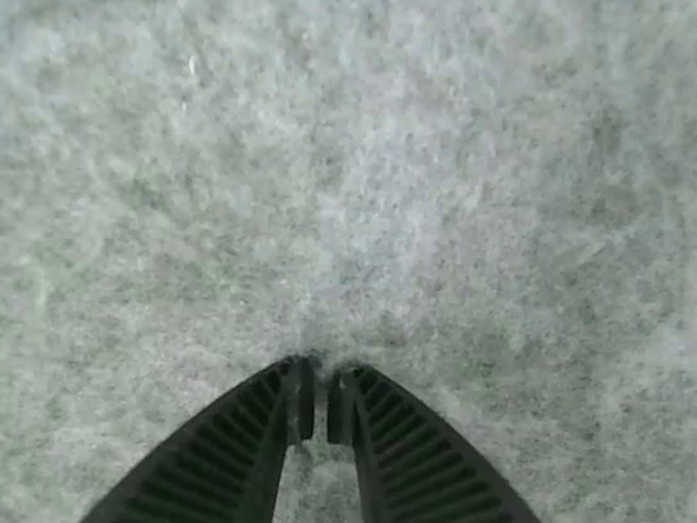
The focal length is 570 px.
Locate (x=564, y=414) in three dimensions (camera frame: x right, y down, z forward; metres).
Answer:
(0.051, 0.036, 0.134)

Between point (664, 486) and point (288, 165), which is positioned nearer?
point (288, 165)

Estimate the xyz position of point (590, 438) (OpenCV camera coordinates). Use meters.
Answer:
(0.058, 0.043, 0.136)

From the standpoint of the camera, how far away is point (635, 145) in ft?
0.41

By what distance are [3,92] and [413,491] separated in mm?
102

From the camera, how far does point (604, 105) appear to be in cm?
12.2

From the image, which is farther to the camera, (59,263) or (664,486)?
(664,486)

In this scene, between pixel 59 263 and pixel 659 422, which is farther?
pixel 659 422

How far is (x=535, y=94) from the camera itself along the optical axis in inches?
4.73

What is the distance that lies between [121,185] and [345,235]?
45mm

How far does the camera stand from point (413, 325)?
0.13 meters

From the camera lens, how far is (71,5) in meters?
0.11

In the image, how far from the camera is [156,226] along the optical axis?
0.381 ft

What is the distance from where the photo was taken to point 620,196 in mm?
126

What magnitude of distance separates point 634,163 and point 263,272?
0.08 m

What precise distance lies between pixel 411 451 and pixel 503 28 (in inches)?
3.34

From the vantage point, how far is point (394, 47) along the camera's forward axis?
11.6cm

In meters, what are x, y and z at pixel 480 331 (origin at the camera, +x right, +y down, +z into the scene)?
(0.030, 0.016, 0.129)

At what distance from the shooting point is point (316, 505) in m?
0.13

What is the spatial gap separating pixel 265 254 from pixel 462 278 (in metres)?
0.04

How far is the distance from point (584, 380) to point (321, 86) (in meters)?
0.09
